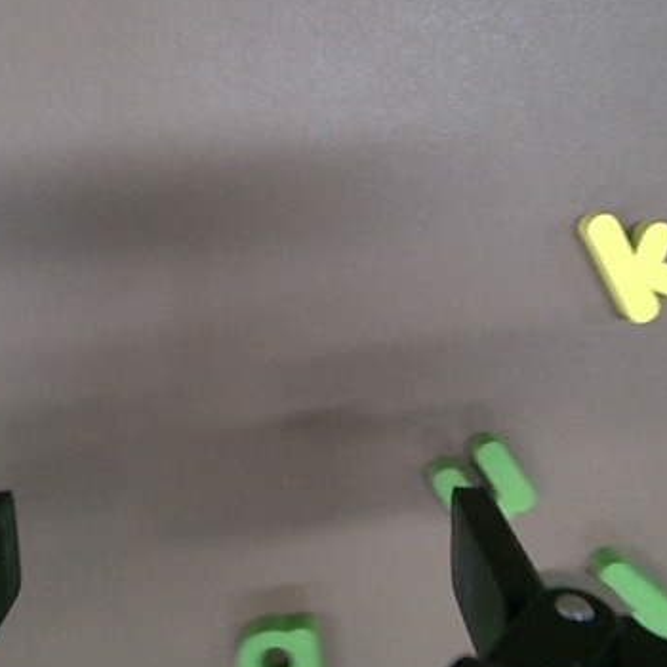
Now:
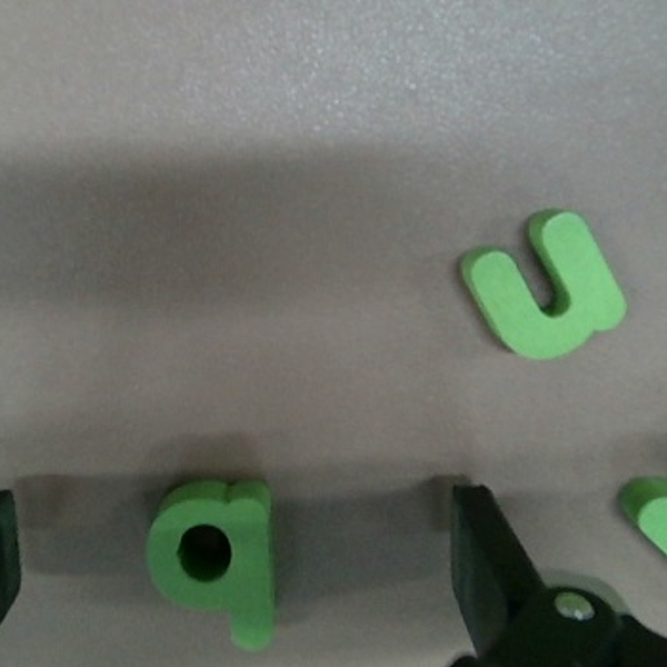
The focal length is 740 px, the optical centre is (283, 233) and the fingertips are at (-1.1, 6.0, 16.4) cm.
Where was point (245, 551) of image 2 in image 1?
[304, 661]
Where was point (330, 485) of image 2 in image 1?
[357, 613]
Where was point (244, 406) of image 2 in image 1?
[290, 563]
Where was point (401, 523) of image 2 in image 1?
[411, 633]
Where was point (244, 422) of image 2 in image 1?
[294, 577]
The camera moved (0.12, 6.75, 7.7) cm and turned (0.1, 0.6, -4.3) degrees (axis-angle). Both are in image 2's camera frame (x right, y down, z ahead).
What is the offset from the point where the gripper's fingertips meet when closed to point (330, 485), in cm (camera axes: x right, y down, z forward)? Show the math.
Match in image 1: (357, 613)
Lens distortion: small
With the camera's turn undone = (357, 613) rotated by (-0.1, -0.6, 4.3) degrees = (321, 619)
Parallax in y = 619 - 485 = 134 px
Pixels from centre = 619 - 233 = 386 px
Depth = (focal length × move down - pixels from centre × move ahead) / parallax = (740 × 6.75 - 386 × 7.7) / 134 = (4995 - 2972.2) / 134 = 2022.8 / 134 = 15.1 cm
Right of the camera = (x - centre x) × depth / focal length = (330 - 283) × 15.1 / 740 = 1.0 cm
Down from the camera = (y - centre y) × depth / focal length = (485 - 233) × 15.1 / 740 = 5.1 cm
From the fingertips = (right, down, depth) - fingertips = (1.0, 5.1, 15.1) - (-1.1, 6.0, 16.4) = (2.1, -0.9, -1.3) cm
Would the fingertips close on that exact spot? maybe
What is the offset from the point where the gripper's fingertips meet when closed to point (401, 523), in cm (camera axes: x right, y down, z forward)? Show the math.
Match in image 1: (411, 633)
Lens distortion: small
With the camera's turn undone = (411, 633) rotated by (-0.1, -0.6, 4.3) degrees = (373, 642)
Parallax in y = 642 - 523 = 119 px
Pixels from centre = 642 - 233 = 409 px
Depth = (focal length × move down - pixels from centre × move ahead) / parallax = (740 × 6.75 - 409 × 7.7) / 119 = (4995 - 3149.3) / 119 = 1845.7 / 119 = 15.5 cm
Right of the camera = (x - centre x) × depth / focal length = (401 - 283) × 15.5 / 740 = 2.5 cm
Down from the camera = (y - centre y) × depth / focal length = (523 - 233) × 15.5 / 740 = 6.1 cm
From the fingertips = (right, down, depth) - fingertips = (2.5, 6.1, 15.5) - (-1.1, 6.0, 16.4) = (3.6, 0.1, -0.9) cm
Would the fingertips close on that exact spot? maybe
